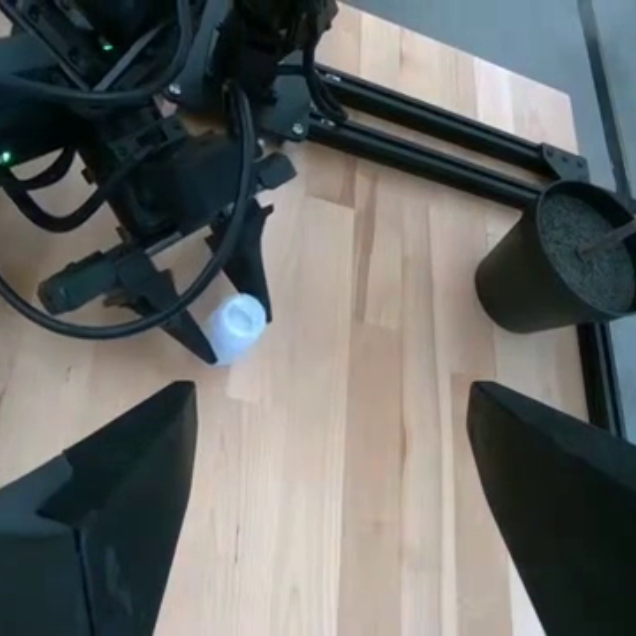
For a grab at the centre of this view, which way would the grab be too far relative to the plant pot near (537, 294), left or right?
Answer:
left
Seen through the front of a slide of this image, which side holds the plant pot near (537, 294), right or left?
Answer:
right
